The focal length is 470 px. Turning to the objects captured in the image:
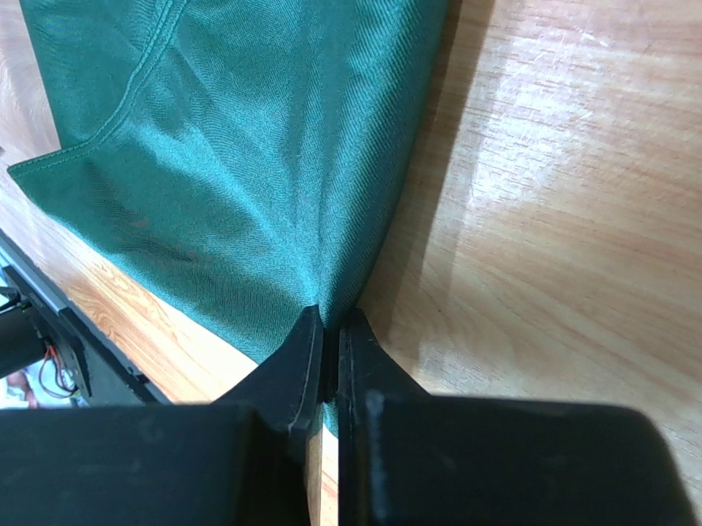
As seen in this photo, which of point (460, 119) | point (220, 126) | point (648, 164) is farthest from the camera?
point (220, 126)

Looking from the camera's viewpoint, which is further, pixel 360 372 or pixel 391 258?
pixel 391 258

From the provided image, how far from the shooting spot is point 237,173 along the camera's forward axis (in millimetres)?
162

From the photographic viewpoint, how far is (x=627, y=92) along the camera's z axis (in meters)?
0.083

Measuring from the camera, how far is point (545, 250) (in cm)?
10.4

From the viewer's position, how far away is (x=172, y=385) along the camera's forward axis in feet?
0.998

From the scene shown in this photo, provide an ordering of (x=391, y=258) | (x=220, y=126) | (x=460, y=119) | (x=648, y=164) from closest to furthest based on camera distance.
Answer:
(x=648, y=164) → (x=460, y=119) → (x=391, y=258) → (x=220, y=126)

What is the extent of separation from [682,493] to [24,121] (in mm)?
386

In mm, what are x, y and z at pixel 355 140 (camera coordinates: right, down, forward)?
(1, -30, 114)

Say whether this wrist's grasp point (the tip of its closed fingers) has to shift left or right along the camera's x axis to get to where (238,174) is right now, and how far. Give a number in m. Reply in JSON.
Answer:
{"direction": "left", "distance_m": 0.032}

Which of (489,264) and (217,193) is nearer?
(489,264)

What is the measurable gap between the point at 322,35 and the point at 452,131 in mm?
43

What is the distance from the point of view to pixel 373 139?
110mm

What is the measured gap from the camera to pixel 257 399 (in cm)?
7.6

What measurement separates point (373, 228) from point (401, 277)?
2.1cm

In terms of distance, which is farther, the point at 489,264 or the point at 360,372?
the point at 489,264

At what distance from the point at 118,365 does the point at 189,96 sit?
308mm

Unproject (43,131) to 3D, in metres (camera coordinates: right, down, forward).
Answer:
(-0.198, -0.084, 0.292)

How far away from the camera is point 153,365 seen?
1.043ft

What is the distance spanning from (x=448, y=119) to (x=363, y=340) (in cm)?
5.4

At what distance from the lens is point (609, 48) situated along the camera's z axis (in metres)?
0.083

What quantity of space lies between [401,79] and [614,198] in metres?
0.049

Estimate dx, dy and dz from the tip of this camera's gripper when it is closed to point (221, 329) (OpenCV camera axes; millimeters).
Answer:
(-44, 9, 34)

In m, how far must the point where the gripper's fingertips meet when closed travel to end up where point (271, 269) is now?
0.032

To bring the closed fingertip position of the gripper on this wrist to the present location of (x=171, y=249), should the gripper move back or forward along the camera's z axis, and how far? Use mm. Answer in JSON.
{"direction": "forward", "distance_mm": 53}

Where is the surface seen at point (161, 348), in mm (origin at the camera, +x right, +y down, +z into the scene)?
(-120, 54, 292)

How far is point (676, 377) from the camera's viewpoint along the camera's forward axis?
9.6 cm
